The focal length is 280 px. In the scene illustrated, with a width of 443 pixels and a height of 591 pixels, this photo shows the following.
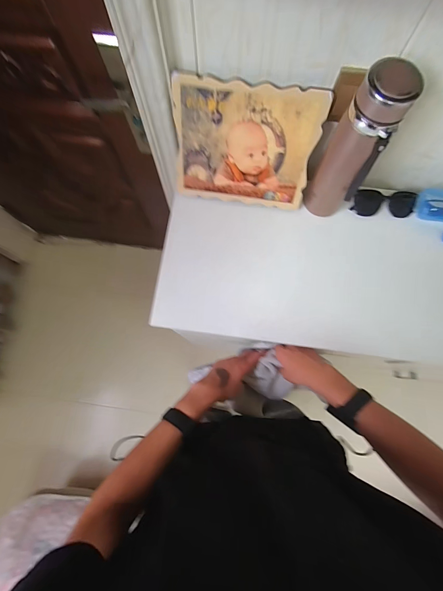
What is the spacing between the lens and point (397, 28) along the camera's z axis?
1.237 feet

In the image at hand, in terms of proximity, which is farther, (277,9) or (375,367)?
(375,367)

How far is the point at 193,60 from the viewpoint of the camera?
17.80 inches

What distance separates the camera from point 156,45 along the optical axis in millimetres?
416

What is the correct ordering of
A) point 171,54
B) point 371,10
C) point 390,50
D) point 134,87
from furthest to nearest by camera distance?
point 134,87, point 171,54, point 390,50, point 371,10

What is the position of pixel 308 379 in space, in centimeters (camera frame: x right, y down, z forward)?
(16.4, 15.9, 52.8)

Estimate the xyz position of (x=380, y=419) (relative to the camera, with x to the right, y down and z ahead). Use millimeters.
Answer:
(256, 200, 450)

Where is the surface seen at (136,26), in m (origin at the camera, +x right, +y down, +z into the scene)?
(-0.123, -0.387, 0.403)

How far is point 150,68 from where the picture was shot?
1.486 ft

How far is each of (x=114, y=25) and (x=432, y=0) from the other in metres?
0.422

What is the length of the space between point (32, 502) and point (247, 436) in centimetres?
115.5

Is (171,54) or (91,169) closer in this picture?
(171,54)

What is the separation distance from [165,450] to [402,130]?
2.290ft

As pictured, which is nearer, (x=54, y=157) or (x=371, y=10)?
(x=371, y=10)

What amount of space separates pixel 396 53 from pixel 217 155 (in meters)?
0.307

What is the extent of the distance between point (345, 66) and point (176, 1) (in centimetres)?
26.0

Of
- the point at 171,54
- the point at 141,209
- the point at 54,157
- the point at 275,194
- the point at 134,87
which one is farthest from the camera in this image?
the point at 141,209

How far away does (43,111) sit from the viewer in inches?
37.28

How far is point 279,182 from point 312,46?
213 millimetres

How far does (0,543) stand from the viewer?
1029 mm

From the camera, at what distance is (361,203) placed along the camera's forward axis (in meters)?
0.612

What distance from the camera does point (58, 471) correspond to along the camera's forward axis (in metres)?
1.478

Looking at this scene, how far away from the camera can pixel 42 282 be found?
1.834 m
